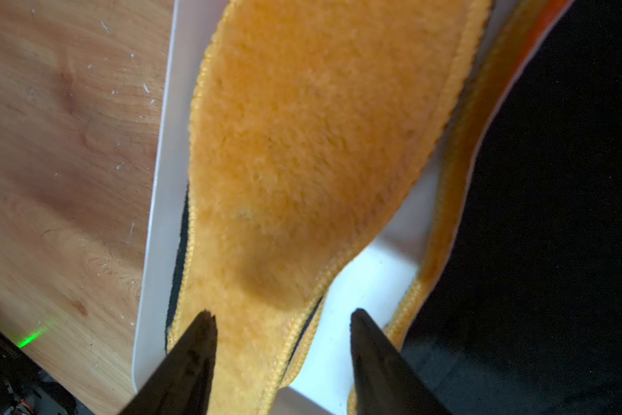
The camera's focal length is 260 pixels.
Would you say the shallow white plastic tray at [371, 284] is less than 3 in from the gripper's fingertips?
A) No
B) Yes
B
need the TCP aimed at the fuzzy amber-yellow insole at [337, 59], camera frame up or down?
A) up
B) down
A
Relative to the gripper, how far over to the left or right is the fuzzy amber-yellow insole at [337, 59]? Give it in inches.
Right by 0.7 in
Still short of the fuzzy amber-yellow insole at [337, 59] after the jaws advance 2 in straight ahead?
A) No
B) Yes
A
